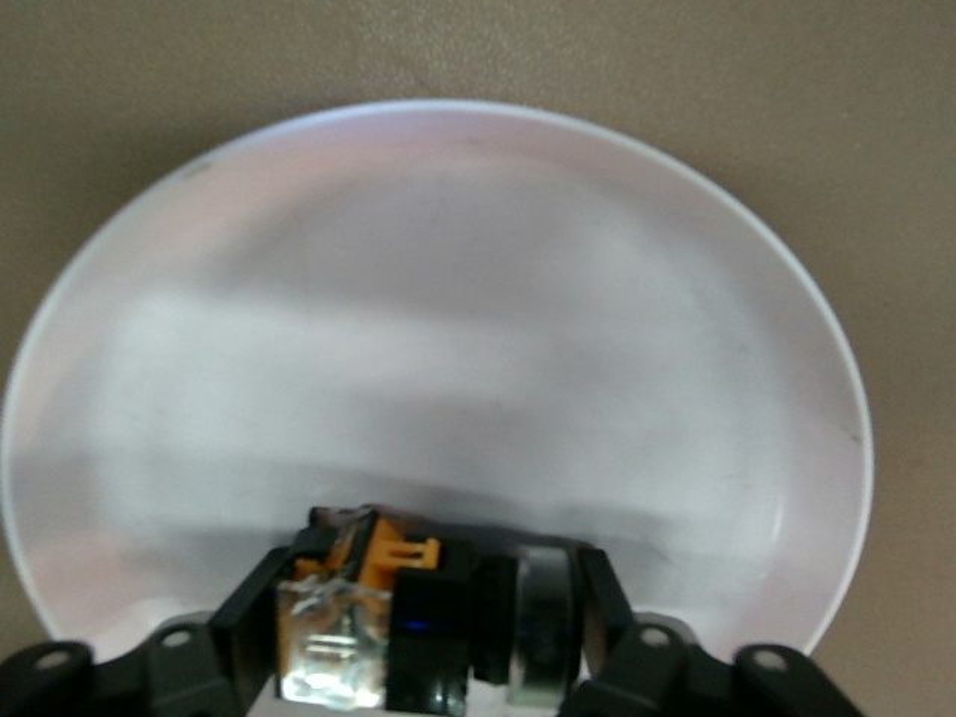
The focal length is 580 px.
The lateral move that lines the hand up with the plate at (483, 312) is 11 millimeters to the right.
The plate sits 125 millimeters from the camera.
